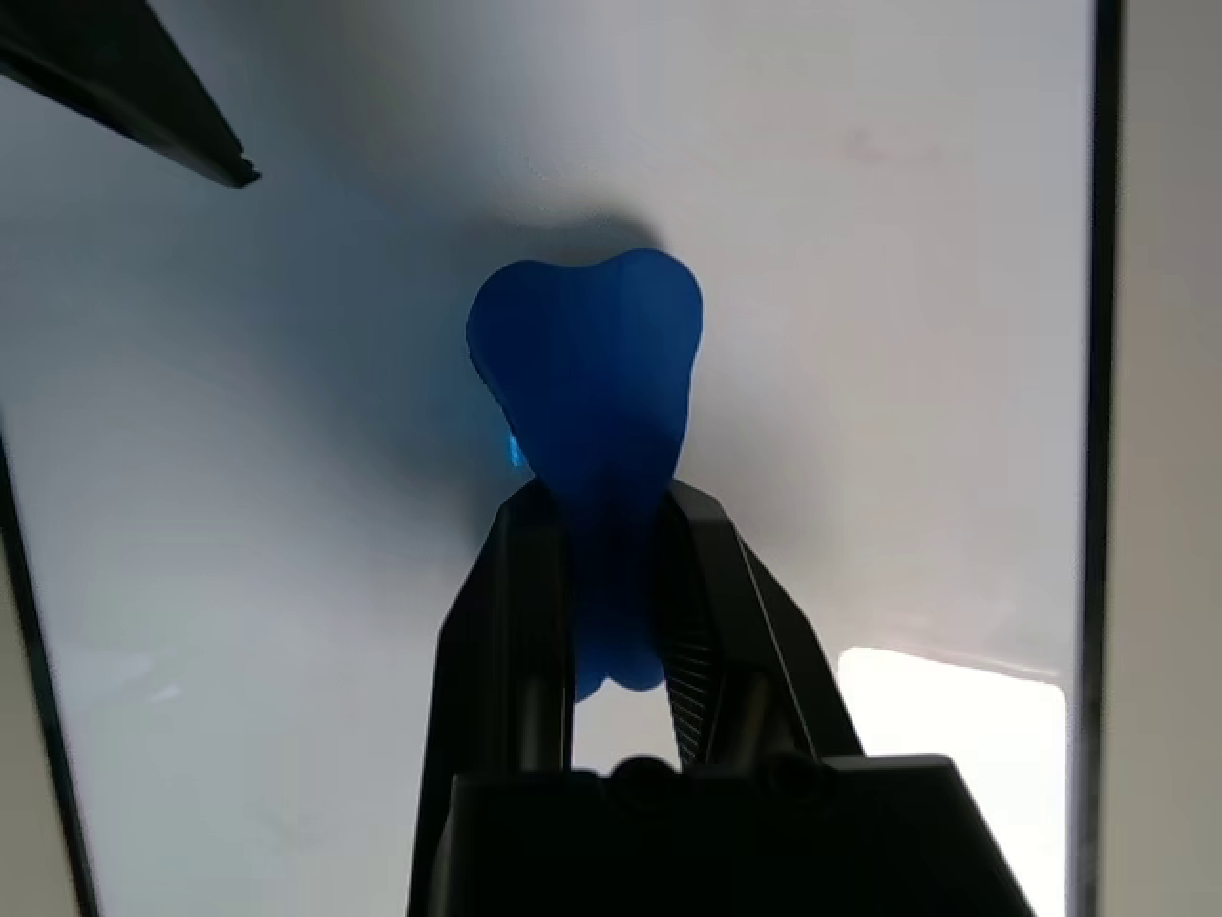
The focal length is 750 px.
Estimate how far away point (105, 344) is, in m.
0.14
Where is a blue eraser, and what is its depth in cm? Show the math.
Pixel: (583, 409)
Edges: (578, 269), (622, 685)
Size in pixels = sqrt((622 - 578)**2 + (685 - 269)**2) = 418 px
Actual size ~ 7.3 cm
Depth = focal length * actual size / size in pixels = 750 * 7.3 / 418 = 13.1 cm
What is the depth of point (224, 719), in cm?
16.6
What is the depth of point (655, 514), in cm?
13.0
